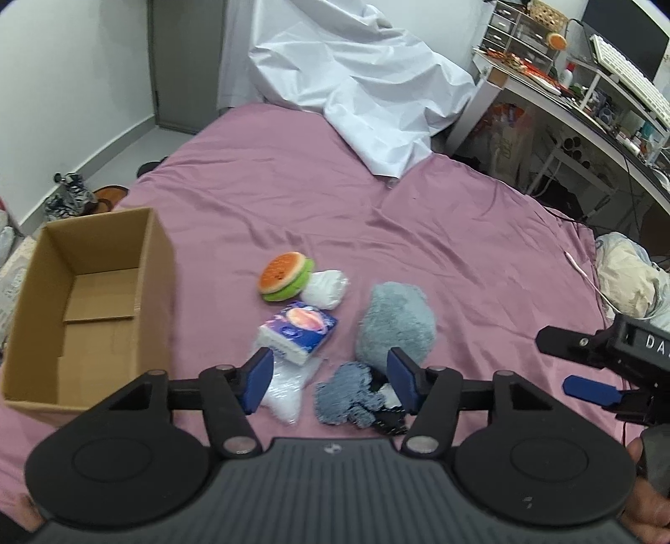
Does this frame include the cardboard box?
Yes.
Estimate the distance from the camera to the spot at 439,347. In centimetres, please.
About 31.0 centimeters.
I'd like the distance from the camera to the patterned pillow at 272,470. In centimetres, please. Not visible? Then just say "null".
null
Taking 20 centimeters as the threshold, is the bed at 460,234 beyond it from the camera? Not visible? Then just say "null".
Yes.
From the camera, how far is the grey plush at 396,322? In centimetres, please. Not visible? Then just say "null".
Its depth is about 24.9 centimeters.
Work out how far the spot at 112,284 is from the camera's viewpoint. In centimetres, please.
About 29.7 centimeters from the camera.
